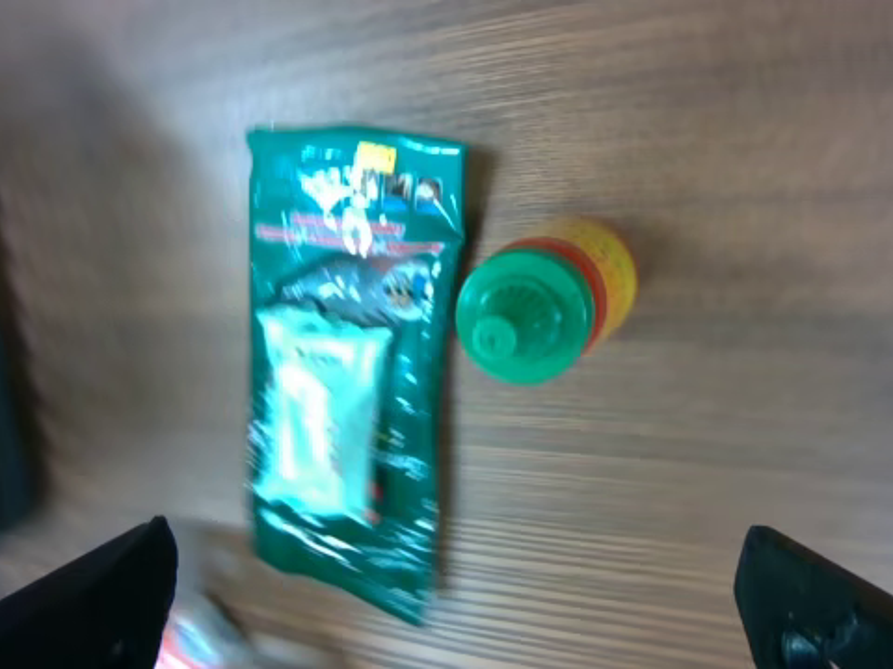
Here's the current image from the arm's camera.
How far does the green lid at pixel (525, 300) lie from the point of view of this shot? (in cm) around 17.2 cm
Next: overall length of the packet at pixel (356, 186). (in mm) around 287 mm
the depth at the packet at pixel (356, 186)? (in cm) around 32.9 cm
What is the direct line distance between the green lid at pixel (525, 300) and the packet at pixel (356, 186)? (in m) around 0.187 m
